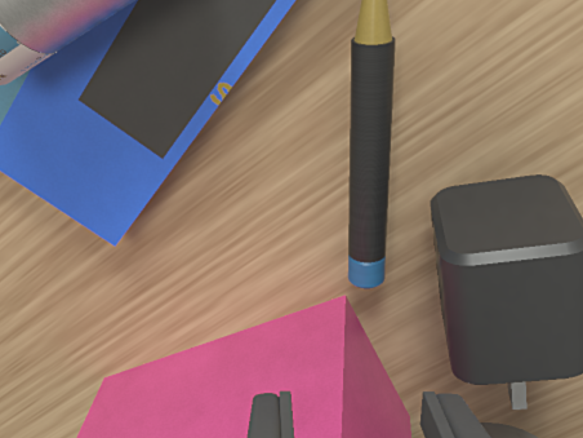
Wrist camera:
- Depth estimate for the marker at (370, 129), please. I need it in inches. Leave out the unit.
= 7.8
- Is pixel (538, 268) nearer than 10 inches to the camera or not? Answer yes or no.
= Yes.
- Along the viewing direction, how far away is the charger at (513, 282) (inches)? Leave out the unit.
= 7.1
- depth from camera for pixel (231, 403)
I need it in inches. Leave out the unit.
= 8.5
